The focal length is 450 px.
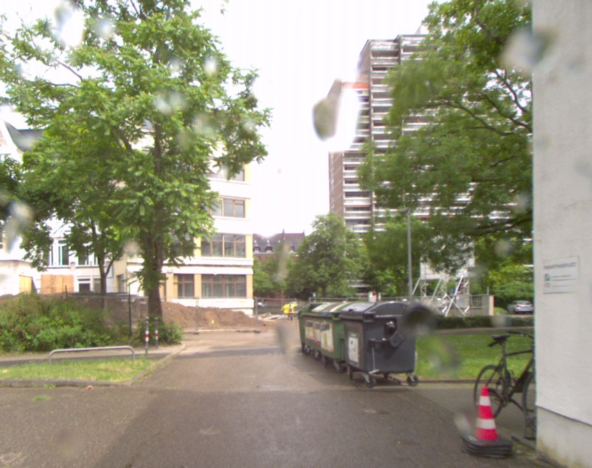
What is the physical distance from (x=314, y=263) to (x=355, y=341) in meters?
49.1

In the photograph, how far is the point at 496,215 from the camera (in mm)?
18144

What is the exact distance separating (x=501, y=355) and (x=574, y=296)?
10202 mm

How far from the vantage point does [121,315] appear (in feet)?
84.9

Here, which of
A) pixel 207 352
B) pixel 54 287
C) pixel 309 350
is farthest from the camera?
pixel 54 287

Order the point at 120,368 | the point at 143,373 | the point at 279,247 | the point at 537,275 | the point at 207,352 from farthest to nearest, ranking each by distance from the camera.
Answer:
the point at 279,247 > the point at 207,352 > the point at 120,368 > the point at 143,373 > the point at 537,275

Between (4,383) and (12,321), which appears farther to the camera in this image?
(12,321)

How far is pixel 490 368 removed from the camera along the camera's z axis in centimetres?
1057

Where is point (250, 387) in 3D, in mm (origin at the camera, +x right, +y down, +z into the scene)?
(-965, 3159, 8836)

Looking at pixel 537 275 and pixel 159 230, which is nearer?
pixel 537 275

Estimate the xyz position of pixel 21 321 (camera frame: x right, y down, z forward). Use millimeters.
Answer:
(-8380, 2584, 12419)

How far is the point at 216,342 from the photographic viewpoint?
18.7 m

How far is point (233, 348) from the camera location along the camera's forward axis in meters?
15.8

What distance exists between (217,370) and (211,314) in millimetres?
23454

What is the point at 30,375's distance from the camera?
822 centimetres

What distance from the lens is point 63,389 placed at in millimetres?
6982

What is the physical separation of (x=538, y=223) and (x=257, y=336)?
2156 cm

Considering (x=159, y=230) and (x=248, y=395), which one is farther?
(x=159, y=230)

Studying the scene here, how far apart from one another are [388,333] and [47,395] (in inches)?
232

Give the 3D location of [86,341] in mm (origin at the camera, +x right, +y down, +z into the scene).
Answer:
(-6619, 3321, 13030)

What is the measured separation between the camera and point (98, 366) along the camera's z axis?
990 cm

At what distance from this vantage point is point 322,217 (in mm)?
57302

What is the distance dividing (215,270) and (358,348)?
126 ft
